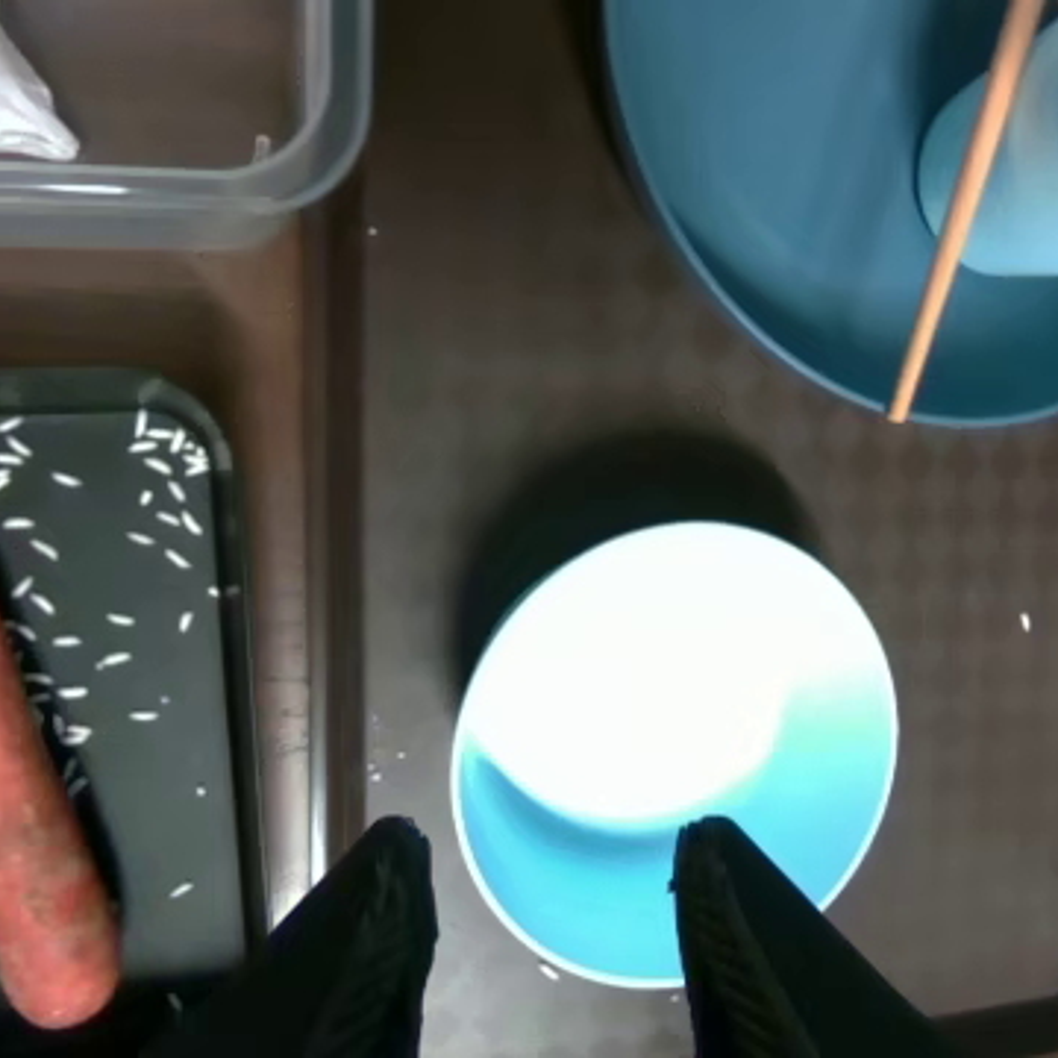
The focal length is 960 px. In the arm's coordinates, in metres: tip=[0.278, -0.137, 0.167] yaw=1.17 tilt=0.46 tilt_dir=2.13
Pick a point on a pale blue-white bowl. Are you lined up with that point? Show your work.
Pale blue-white bowl: at (677, 692)
Going straight down, the gripper lands at: (370, 600)
Offset right in the picture ≈ 0.089 m
Offset up in the picture ≈ -0.028 m
Picture right, in the arm's axes = (cos(yaw), sin(yaw)) = (cos(1.17), sin(1.17)) = (0.390, 0.921)
Picture up, in the arm's axes = (-sin(yaw), cos(yaw)) = (-0.921, 0.390)
Move = offset right * picture right + offset up * picture up = 0.089 * (0.390, 0.921) + (-0.028) * (-0.921, 0.390) = (0.060, 0.071) m
Target = tip + move = (0.278, -0.137) + (0.060, 0.071) = (0.338, -0.066) m
Length of the move = sqrt(0.060^2 + 0.071^2) = 0.093 m
Lined up (within 0.02 m)? 0.093 >= 0.02, so no
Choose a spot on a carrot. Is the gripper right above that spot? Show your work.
Carrot: at (45, 912)
Going straight down, the gripper lands at: (370, 600)
Offset right in the picture ≈ -0.079 m
Offset up in the picture ≈ -0.068 m
Picture right, in the arm's axes = (cos(yaw), sin(yaw)) = (cos(1.17), sin(1.17)) = (0.390, 0.921)
Picture up, in the arm's axes = (-sin(yaw), cos(yaw)) = (-0.921, 0.390)
Move = offset right * picture right + offset up * picture up = -0.079 * (0.390, 0.921) + (-0.068) * (-0.921, 0.390) = (0.032, -0.099) m
Target = tip + move = (0.278, -0.137) + (0.032, -0.099) = (0.310, -0.236) m
Length of the move = sqrt(0.032^2 + (-0.099)^2) = 0.104 m
Lined up (within 0.02 m)? 0.104 >= 0.02, so no
